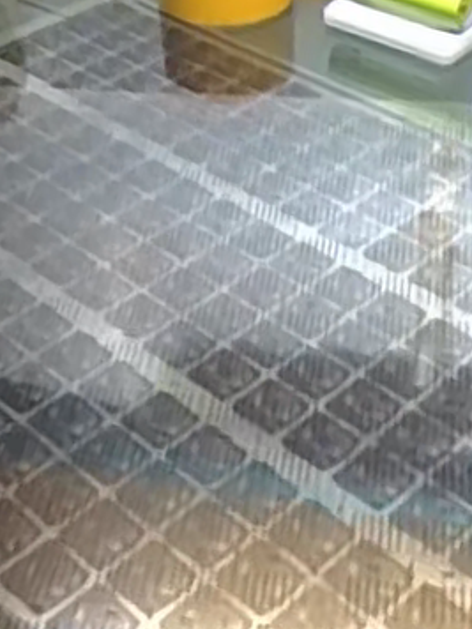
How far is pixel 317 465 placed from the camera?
43.3cm

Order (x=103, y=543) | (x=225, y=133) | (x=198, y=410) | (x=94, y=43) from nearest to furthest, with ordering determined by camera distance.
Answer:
(x=103, y=543), (x=198, y=410), (x=225, y=133), (x=94, y=43)

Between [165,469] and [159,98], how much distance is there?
0.970 feet

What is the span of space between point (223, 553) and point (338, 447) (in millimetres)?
65

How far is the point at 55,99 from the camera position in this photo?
0.659 m

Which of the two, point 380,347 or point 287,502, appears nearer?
point 287,502

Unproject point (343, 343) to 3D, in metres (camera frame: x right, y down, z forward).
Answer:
(0.047, 0.013, 0.487)

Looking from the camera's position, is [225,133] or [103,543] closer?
[103,543]

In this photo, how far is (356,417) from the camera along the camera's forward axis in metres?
0.453

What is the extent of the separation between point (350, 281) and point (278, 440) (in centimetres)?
10.5

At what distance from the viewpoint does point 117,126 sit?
63.4cm

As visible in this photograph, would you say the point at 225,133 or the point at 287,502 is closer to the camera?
the point at 287,502

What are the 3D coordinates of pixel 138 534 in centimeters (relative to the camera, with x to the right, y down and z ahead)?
(-3.5, 8.0, 41.4)

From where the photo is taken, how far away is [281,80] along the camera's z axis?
0.674 m

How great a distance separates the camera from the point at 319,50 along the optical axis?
0.769 m

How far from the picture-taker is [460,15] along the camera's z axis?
66.1 cm

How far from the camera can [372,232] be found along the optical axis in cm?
54.6

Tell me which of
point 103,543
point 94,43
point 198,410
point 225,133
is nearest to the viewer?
point 103,543

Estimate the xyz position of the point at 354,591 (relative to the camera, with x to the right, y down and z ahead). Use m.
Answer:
(0.041, 0.095, 0.389)

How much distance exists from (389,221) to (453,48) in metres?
0.182

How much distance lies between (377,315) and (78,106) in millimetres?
250

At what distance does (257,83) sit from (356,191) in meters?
0.133

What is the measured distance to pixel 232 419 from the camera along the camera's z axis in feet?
1.491
